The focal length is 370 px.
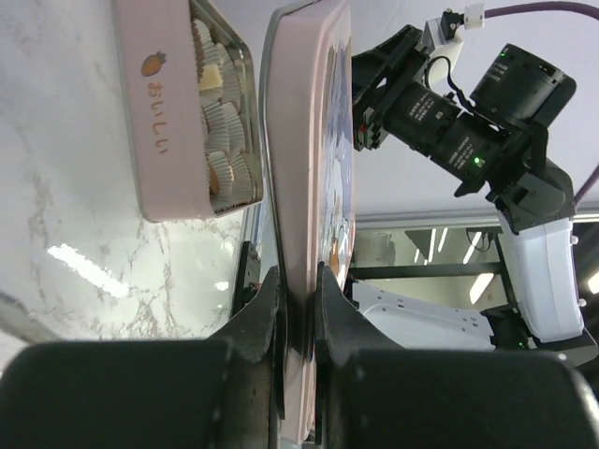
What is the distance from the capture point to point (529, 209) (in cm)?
34.8

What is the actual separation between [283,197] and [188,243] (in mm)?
282

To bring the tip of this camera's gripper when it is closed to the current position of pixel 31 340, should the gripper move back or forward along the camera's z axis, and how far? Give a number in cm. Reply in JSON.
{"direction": "forward", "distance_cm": 3.7}

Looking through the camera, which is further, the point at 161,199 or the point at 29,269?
the point at 161,199

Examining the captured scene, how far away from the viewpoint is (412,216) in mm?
847

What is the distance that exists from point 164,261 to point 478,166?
30.0 cm

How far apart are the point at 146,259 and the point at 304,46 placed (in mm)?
244

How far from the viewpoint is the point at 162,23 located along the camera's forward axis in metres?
0.263

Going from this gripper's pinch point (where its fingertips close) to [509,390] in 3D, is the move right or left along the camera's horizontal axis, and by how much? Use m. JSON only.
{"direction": "right", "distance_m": 0.019}

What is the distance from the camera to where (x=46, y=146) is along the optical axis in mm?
202

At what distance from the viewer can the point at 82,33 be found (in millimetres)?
235

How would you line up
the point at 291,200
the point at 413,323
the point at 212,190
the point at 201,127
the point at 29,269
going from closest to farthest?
1. the point at 291,200
2. the point at 29,269
3. the point at 201,127
4. the point at 212,190
5. the point at 413,323

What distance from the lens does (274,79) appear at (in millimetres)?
100

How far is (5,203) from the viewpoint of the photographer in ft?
0.579

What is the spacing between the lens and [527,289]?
406 millimetres

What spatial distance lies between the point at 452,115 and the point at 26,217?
342mm

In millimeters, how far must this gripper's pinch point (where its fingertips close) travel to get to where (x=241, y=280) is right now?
369

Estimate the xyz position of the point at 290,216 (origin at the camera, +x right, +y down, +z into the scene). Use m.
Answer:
(-0.004, -0.003, 0.112)

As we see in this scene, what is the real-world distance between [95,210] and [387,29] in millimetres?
433

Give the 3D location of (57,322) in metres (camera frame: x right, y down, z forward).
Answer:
(-0.139, 0.054, 0.203)

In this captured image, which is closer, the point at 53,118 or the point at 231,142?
the point at 53,118

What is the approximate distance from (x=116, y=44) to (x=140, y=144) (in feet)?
0.243

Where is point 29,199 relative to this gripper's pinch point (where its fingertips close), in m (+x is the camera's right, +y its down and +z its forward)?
(-0.143, -0.032, 0.041)

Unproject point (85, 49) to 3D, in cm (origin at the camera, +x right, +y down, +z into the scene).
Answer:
(-14.3, -11.5, 23.6)

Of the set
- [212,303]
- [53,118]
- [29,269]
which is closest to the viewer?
[29,269]

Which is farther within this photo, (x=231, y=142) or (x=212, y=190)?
(x=231, y=142)

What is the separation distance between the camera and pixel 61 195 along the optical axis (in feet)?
0.690
